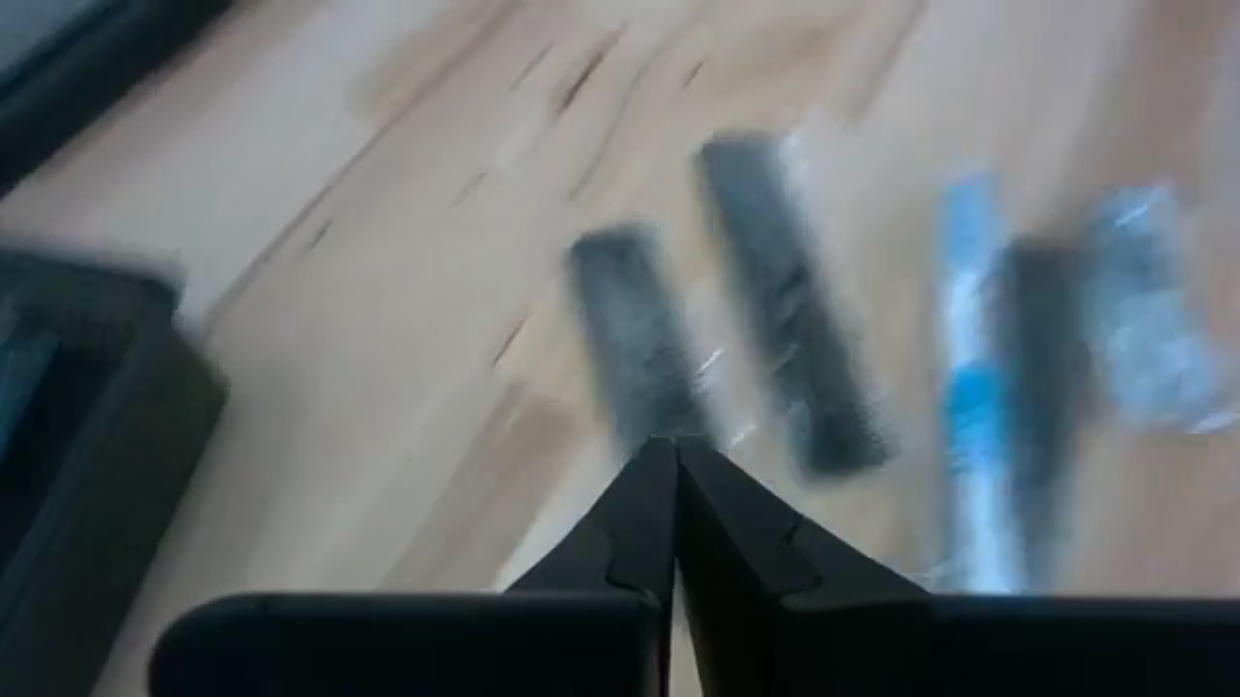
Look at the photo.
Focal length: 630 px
The breadth of the dark sticks is about 1 inch.
